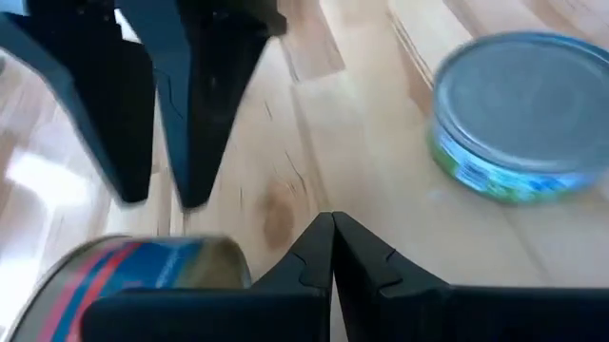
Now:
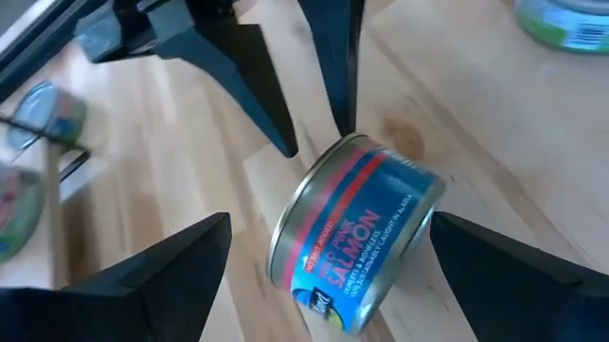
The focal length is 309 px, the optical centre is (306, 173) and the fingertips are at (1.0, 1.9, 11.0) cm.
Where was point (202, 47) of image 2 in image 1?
[18, 40]
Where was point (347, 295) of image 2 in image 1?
out of view
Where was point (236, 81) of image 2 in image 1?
[72, 98]
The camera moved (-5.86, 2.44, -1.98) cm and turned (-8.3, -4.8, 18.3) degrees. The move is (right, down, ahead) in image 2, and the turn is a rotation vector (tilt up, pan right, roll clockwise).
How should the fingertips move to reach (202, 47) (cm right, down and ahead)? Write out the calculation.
Same point in image 1: (18, 40)
Lens distortion: small
Corrected for the turn = (18, 40) rotated by (8.3, 4.8, -18.3) degrees = (18, 91)
Disparity in x = 18 − 202 = -184 px
Pixels from centre = 18 − 306 = -288 px
Depth = (focal length × move right − pixels from centre × move ahead) / disparity = (309 × (-5.86) − (-288) × (-1.98)) / (-184) = (-1810.74 − 570.24) / (-184) = -2380.98 / (-184) = 12.9 cm
Right of the camera = (x − centre x) × depth / focal length = (202 − 306) × 12.9 / 309 = -4.3 cm
Down from the camera = (y − centre y) × depth / focal length = (47 − 173) × 12.9 / 309 = -5.3 cm
Offset = (right, down, depth) − fingertips = (-4.3, -5.3, 12.9) − (1.0, 1.9, 11.0) = (-5.3, -7.2, 1.9) cm
Between the fingers? no
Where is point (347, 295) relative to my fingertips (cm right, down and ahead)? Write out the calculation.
Same point in image 1: out of view, so can't triangulate
Depth by eye ≈ 10.9 cm
Right of the camera = (x − centre x) × depth / focal length = (347 − 306) × 10.9 / 309 = 1.4 cm
Down from the camera = (y − centre y) × depth / focal length = (295 − 173) × 10.9 / 309 = 4.3 cm
Offset = (right, down, depth) − fingertips = (1.4, 4.3, 10.9) − (1.0, 1.9, 11.0) = (0.4, 2.4, -0.1) cm
Between the fingers? no
